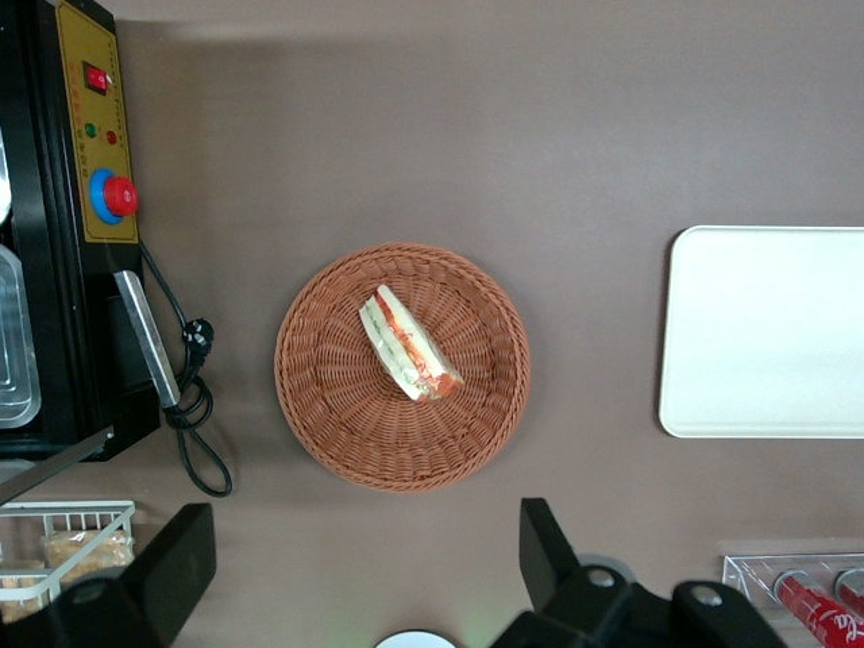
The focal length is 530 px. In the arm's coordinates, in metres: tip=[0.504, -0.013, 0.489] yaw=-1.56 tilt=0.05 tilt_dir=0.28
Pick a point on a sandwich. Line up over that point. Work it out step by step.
Sandwich: at (409, 346)
Where the gripper would land: (427, 335)
Gap right in the image ≈ -0.018 m
Gap up in the image ≈ -0.010 m
Image right, in the arm's axes = (cos(yaw), sin(yaw)) = (cos(-1.56), sin(-1.56)) = (0.011, -1.000)
Image up, in the arm's axes = (-sin(yaw), cos(yaw)) = (1.000, 0.011)
Move = gap right × image right + gap up × image up = -0.018 × (0.011, -1.000) + (-0.010) × (1.000, 0.011) = (-0.010, 0.018) m
Target = tip + move = (0.504, -0.013) + (-0.010, 0.018) = (0.494, 0.005) m
Distance to move = √((-0.010)² + 0.018²) = 0.021 m
Lined up to begin with (within 0.02 m)? 0.021 ≥ 0.02, so no
